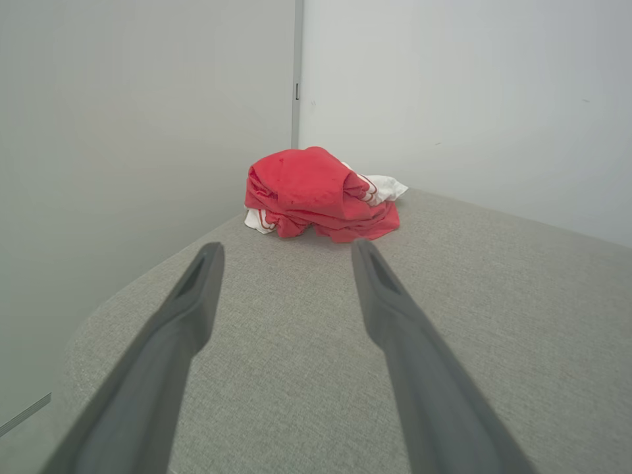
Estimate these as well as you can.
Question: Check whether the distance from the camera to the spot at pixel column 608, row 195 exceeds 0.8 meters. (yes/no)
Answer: No.

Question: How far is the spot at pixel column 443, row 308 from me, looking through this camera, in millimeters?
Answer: Its depth is about 292 millimeters.

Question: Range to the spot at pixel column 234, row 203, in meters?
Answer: Estimated at 0.693 meters.

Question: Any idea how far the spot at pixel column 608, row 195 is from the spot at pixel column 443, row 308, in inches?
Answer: The distance is about 19.4 inches.

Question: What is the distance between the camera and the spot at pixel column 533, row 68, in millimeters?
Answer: Somewhere near 537 millimeters.

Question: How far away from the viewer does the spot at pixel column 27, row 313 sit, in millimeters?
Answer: Maybe 405 millimeters.

